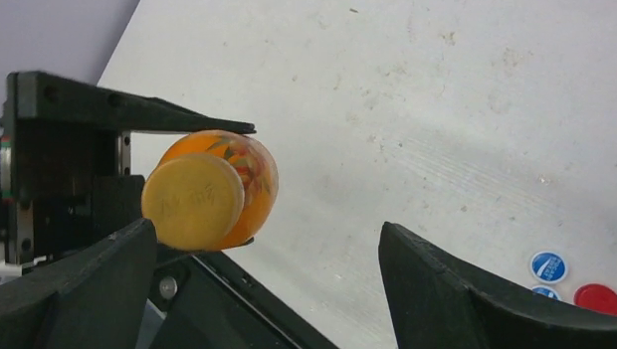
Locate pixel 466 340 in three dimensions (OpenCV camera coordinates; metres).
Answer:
(0.030, 0.032, 0.086)

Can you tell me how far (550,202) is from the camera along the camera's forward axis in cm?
41.2

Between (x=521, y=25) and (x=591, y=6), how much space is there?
0.193 ft

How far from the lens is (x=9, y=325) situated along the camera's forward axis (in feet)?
0.208

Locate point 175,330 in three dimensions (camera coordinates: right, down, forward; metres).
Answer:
(-0.175, 0.206, 0.556)

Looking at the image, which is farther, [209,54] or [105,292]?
[209,54]

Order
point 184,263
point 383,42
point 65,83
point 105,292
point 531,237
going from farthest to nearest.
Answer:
point 184,263
point 383,42
point 531,237
point 65,83
point 105,292

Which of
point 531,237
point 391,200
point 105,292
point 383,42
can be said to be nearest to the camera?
point 105,292

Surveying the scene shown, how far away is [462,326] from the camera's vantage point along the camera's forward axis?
8.7 centimetres

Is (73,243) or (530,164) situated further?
(530,164)

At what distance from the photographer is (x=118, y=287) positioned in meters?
0.110

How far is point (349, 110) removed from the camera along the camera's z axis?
0.516 meters

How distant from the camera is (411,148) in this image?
47.6 centimetres

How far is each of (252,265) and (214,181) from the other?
0.381 metres

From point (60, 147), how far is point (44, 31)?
0.556 m

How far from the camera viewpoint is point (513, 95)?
17.46 inches

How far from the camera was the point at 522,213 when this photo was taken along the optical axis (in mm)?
420

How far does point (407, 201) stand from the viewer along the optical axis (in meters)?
0.467

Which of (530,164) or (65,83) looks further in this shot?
(530,164)

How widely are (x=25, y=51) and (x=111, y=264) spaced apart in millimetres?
687

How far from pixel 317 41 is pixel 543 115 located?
0.271m

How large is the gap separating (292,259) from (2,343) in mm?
456

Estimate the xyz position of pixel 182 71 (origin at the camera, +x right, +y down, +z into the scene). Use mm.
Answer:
(-192, -158, 645)
